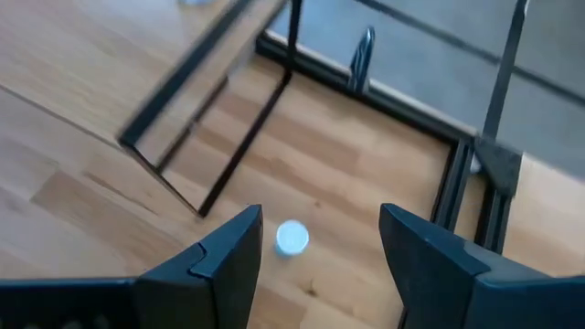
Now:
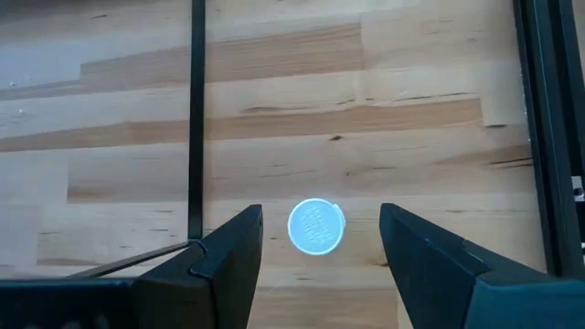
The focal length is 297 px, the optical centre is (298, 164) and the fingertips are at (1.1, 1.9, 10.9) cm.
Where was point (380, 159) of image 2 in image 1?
[334, 228]
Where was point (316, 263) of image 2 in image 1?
[268, 270]
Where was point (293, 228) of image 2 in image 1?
[281, 232]
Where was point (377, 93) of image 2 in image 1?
[350, 192]
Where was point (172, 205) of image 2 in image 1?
[198, 186]
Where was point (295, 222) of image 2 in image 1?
[283, 230]
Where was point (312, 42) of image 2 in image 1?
[330, 145]
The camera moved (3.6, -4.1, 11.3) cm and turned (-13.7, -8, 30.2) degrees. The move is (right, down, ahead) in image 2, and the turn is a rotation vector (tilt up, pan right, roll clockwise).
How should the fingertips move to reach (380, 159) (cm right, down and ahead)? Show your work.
Same point in image 1: (334, 228)
Lens distortion: small
Corrected for the turn = (334, 228) rotated by (13.7, 8, -30.2) degrees = (384, 122)
Disparity in y = 122 - 159 = -37 px
Pixels from centre = 122 - 164 = -42 px
Depth = (focal length · move down - pixels from centre · move ahead) / disparity = (297 · (-4.1) - (-42) · 11.3) / (-37) = (-1217.7 - (-474.6)) / (-37) = -743.1 / (-37) = 20.1 cm
Right of the camera = (x - centre x) · depth / focal length = (380 - 298) · 20.1 / 297 = 5.5 cm
Down from the camera = (y - centre y) · depth / focal length = (159 - 164) · 20.1 / 297 = -0.3 cm
Offset = (right, down, depth) - fingertips = (5.5, -0.3, 20.1) - (1.1, 1.9, 10.9) = (4.4, -2.2, 9.2) cm
Would the fingertips close on that exact spot? no
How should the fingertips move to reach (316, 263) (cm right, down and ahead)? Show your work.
Same point in image 1: (268, 270)
Lens distortion: small
Corrected for the turn = (268, 270) rotated by (13.7, 8, -30.2) degrees = (345, 188)
Disparity in y = 188 - 263 = -75 px
Pixels from centre = 188 - 164 = 24 px
Depth = (focal length · move down - pixels from centre · move ahead) / disparity = (297 · (-4.1) - 24 · 11.3) / (-75) = (-1217.7 - 271.2) / (-75) = -1488.9 / (-75) = 19.9 cm
Right of the camera = (x - centre x) · depth / focal length = (316 - 298) · 19.9 / 297 = 1.2 cm
Down from the camera = (y - centre y) · depth / focal length = (263 - 164) · 19.9 / 297 = 6.6 cm
Offset = (right, down, depth) - fingertips = (1.2, 6.6, 19.9) - (1.1, 1.9, 10.9) = (0.1, 4.7, 9.0) cm
Would the fingertips close on that exact spot? no
